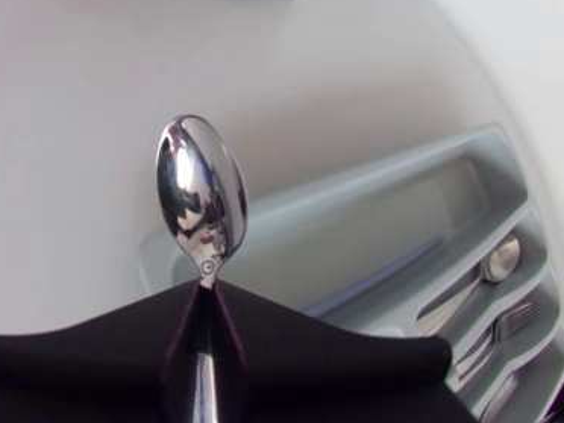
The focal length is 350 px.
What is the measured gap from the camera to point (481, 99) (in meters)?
0.436

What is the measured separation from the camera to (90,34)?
209 millimetres

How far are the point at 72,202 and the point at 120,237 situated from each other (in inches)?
1.42

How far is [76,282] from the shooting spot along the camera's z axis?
160 mm

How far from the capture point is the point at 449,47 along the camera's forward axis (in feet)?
1.484

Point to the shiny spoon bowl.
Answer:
(199,190)

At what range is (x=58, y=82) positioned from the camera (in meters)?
0.188

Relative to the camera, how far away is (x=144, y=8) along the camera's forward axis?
238 mm

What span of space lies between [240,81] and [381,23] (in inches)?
9.76

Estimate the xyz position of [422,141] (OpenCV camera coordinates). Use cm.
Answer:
(14.3, -6.6, 32.1)

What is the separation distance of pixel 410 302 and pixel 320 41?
0.249 meters

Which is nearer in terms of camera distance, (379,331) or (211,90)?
(379,331)

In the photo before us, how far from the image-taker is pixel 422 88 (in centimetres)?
35.9

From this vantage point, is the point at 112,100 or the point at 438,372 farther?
the point at 112,100

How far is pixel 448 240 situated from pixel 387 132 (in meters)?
0.110

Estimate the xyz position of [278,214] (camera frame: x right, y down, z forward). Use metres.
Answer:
(-0.002, 0.002, 0.179)

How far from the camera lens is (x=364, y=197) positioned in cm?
25.2

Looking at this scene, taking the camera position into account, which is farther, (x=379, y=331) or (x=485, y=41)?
(x=485, y=41)
